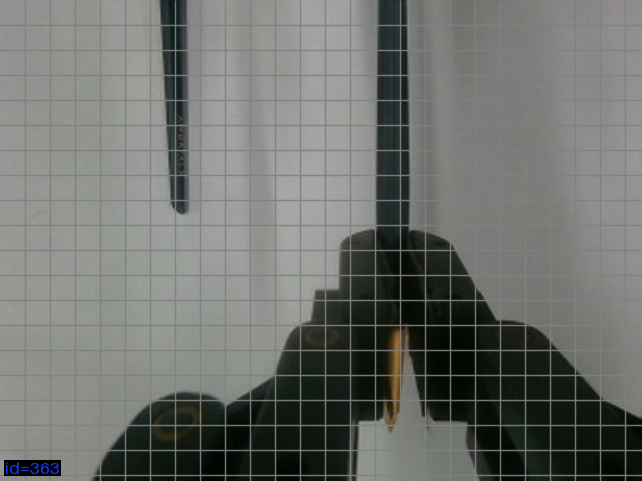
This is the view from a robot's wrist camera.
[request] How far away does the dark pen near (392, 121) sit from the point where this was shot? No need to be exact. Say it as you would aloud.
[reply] nine centimetres
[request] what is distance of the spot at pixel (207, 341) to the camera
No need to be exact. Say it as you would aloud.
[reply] eighteen centimetres
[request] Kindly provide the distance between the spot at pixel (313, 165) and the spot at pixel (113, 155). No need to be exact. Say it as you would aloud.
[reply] eight centimetres
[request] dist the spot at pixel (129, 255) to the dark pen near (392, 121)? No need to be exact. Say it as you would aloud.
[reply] thirteen centimetres
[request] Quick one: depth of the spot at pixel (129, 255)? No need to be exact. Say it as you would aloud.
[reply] eighteen centimetres
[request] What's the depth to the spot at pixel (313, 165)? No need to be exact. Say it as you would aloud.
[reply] eighteen centimetres
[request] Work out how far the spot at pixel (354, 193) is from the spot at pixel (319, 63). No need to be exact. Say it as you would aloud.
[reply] six centimetres
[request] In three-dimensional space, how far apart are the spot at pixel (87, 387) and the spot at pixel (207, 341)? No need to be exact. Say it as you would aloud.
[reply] five centimetres
